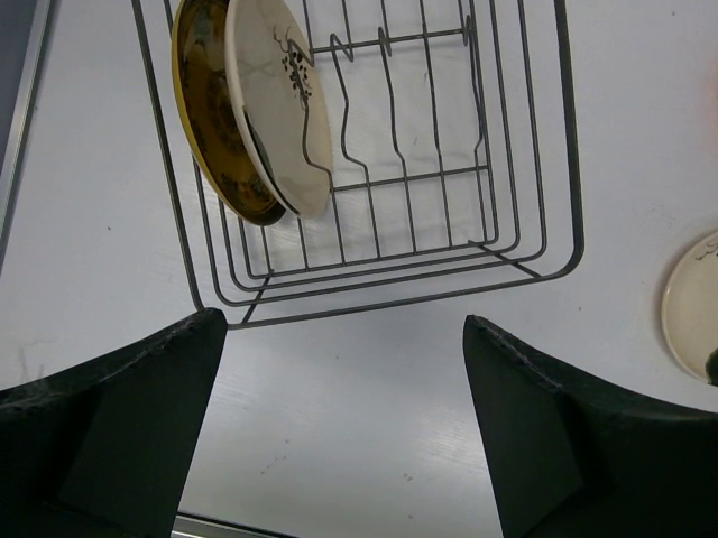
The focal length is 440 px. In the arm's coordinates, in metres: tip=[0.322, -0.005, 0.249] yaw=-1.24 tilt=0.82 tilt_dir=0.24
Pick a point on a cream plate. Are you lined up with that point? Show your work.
Cream plate: at (689, 311)
Spot straight below the gripper: (329, 274)
Gap right in the image: about 0.334 m
Gap up in the image: about -0.034 m
Image right, in the arm's axes = (cos(yaw), sin(yaw)) = (cos(-1.24), sin(-1.24)) = (0.325, -0.946)
Image up, in the arm's axes = (-sin(yaw), cos(yaw)) = (0.946, 0.325)
Move = gap right * image right + gap up * image up = 0.334 * (0.325, -0.946) + (-0.034) * (0.946, 0.325) = (0.076, -0.327) m
Goal = tip + move = (0.322, -0.005) + (0.076, -0.327) = (0.398, -0.332) m
Distance to move = sqrt(0.076^2 + (-0.327)^2) = 0.336 m
Lined up (within 0.02 m)? 0.336 >= 0.02, so no
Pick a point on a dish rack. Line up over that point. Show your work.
Dish rack: at (454, 174)
Spot straight below the gripper: (329, 274)
Gap right in the image: about 0.108 m
Gap up in the image: about 0.088 m
Image right, in the arm's axes = (cos(yaw), sin(yaw)) = (cos(-1.24), sin(-1.24)) = (0.325, -0.946)
Image up, in the arm's axes = (-sin(yaw), cos(yaw)) = (0.946, 0.325)
Move = gap right * image right + gap up * image up = 0.108 * (0.325, -0.946) + 0.088 * (0.946, 0.325) = (0.118, -0.074) m
Goal = tip + move = (0.322, -0.005) + (0.118, -0.074) = (0.440, -0.079) m
Distance to move = sqrt(0.118^2 + (-0.074)^2) = 0.139 m
Already lined up (within 0.02 m)? 0.139 >= 0.02, so no
